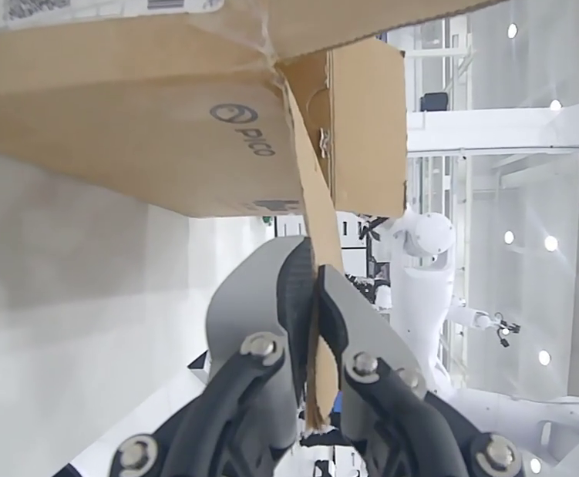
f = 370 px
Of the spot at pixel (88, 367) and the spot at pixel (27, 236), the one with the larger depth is the spot at pixel (88, 367).
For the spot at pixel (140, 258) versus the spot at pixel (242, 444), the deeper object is the spot at pixel (140, 258).
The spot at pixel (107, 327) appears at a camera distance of 0.280 metres.
